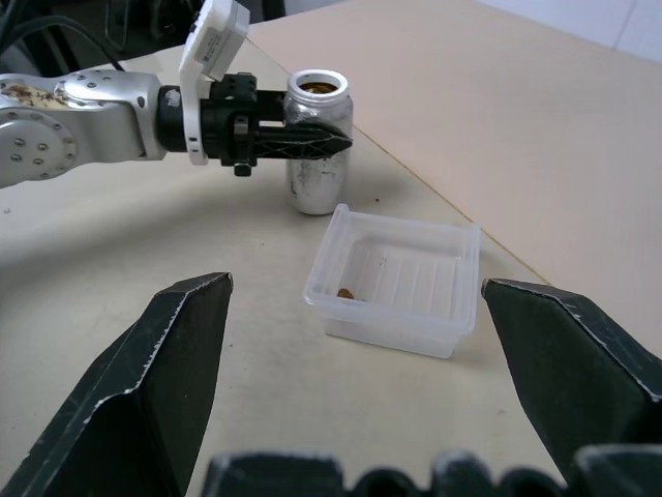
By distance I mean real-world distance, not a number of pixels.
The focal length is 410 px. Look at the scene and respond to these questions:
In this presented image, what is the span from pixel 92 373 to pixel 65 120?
26.3cm

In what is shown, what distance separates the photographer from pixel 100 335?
0.895 feet

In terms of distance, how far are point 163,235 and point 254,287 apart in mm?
95

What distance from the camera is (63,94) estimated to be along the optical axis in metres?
0.268

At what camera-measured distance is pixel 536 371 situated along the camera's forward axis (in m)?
0.081

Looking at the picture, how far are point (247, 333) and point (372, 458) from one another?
0.111m

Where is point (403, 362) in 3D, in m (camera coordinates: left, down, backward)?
(-0.049, 0.073, -0.261)

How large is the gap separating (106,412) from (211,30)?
0.249 metres

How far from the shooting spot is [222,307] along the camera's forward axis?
97 mm

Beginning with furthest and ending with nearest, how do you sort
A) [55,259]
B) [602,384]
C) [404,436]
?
[55,259] → [404,436] → [602,384]

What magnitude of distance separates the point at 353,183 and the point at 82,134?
0.211 meters

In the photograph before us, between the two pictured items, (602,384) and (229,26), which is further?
(229,26)

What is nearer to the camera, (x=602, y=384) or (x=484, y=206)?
(x=602, y=384)

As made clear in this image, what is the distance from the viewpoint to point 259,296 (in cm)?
29.7

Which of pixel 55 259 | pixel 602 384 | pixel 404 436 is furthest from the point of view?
pixel 55 259

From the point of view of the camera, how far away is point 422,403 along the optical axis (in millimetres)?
241

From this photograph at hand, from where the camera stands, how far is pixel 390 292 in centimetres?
29.2

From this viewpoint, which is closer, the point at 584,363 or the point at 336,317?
the point at 584,363

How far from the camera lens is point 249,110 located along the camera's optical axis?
0.282m

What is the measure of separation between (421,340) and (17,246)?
12.52 inches

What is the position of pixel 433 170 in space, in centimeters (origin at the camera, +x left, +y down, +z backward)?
(-10.1, -7.3, -38.4)

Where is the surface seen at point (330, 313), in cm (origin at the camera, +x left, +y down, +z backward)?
(-0.3, 4.1, -26.1)

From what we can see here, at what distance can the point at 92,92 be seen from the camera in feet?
0.890
